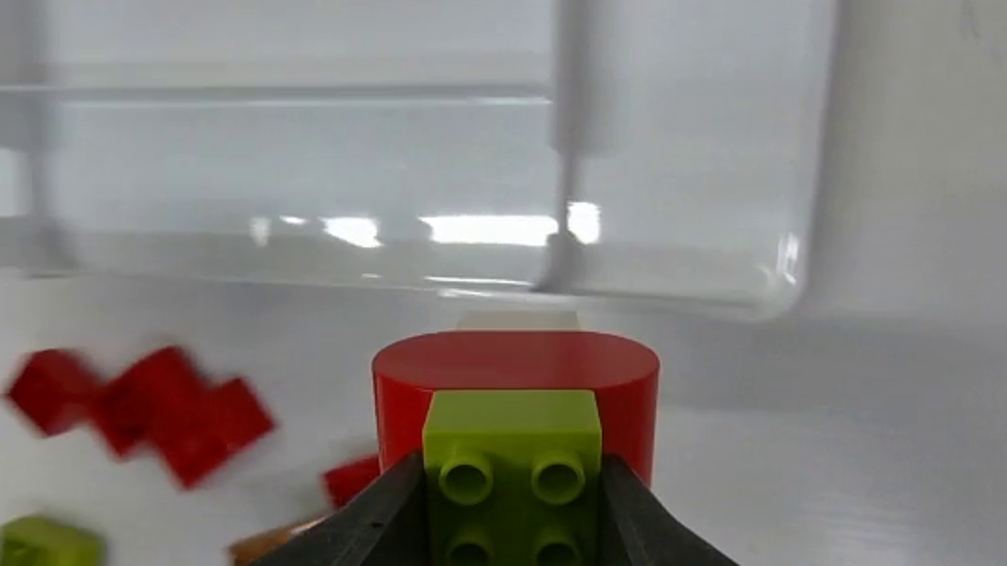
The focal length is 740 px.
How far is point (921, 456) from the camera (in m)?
0.303
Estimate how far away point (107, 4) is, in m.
0.335
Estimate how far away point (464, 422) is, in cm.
13.2
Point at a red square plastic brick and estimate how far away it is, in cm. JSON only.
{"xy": [53, 387], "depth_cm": 35.8}
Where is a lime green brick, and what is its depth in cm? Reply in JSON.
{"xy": [512, 458], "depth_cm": 12.9}
